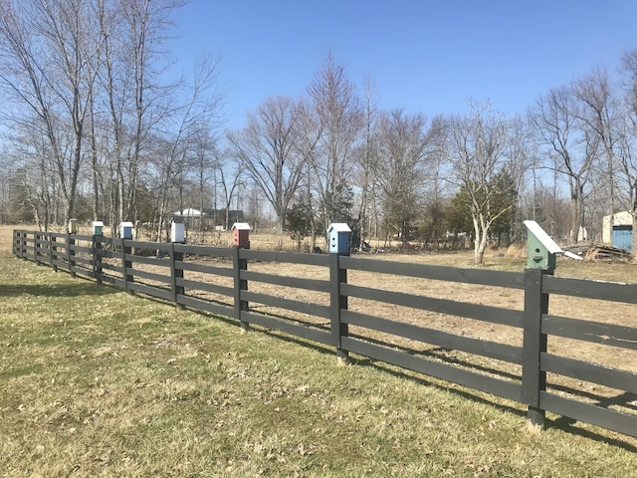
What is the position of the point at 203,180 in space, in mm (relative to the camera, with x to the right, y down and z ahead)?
(-7861, -3981, 30609)

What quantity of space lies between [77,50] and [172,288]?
12.4m

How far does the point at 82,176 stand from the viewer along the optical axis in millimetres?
18656

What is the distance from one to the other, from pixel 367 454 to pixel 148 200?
76.0 ft

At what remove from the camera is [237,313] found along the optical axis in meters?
5.88

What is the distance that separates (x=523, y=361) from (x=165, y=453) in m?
2.44

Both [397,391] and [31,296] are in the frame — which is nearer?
[397,391]

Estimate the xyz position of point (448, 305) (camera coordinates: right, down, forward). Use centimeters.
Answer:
(104, 53, 357)

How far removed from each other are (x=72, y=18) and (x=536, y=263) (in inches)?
688

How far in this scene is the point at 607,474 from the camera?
2576mm

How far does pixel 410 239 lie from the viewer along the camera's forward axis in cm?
3256

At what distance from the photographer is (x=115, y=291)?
9.12 meters

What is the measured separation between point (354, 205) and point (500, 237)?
11.1 m

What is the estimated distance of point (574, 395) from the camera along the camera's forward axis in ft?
12.7

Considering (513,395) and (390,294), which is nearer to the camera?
(513,395)

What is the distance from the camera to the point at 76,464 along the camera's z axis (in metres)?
2.70

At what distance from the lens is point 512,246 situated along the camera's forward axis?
23.3m

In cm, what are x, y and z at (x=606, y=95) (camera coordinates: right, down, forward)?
(1951, -974, 3031)

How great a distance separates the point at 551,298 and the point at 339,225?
22.0ft

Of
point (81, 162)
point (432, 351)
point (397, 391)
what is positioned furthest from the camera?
point (81, 162)

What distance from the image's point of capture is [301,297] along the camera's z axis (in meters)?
8.87

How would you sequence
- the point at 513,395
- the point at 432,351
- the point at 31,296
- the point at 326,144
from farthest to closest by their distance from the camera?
the point at 326,144 > the point at 31,296 > the point at 432,351 > the point at 513,395

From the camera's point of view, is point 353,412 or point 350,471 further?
point 353,412
